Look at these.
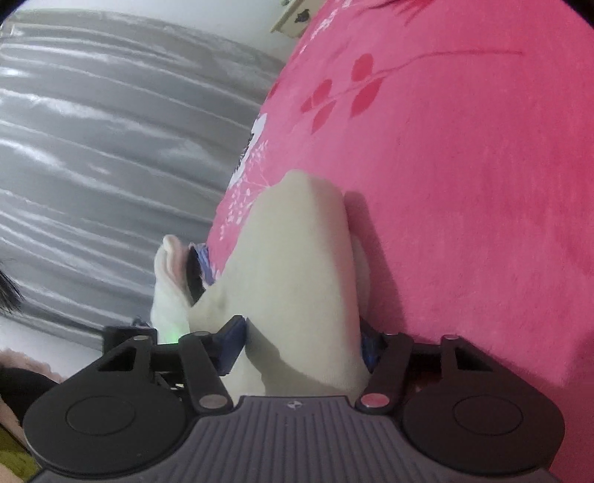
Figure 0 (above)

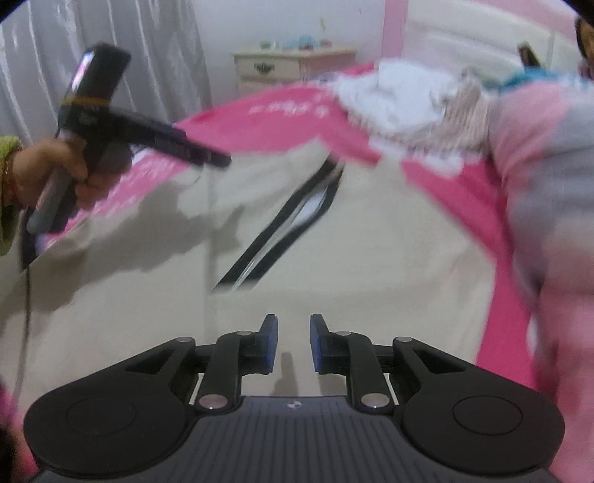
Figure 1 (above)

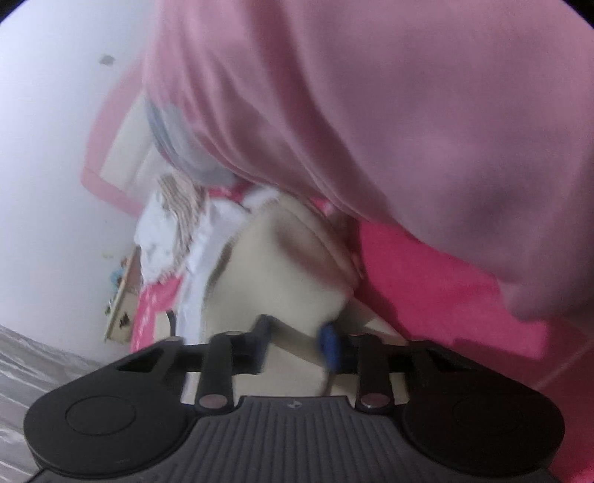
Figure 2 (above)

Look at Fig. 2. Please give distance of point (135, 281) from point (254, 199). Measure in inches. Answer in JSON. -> {"answer_in": 46.2}
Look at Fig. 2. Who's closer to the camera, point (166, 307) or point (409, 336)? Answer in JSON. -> {"answer": "point (409, 336)"}
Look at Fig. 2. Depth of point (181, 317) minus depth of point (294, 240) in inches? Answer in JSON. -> {"answer_in": 11.1}
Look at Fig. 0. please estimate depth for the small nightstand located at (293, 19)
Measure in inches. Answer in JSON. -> {"answer_in": 39.4}
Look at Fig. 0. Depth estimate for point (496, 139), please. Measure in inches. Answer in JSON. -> {"answer_in": 4.1}
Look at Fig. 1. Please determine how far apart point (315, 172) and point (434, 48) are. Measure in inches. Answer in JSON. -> {"answer_in": 40.8}
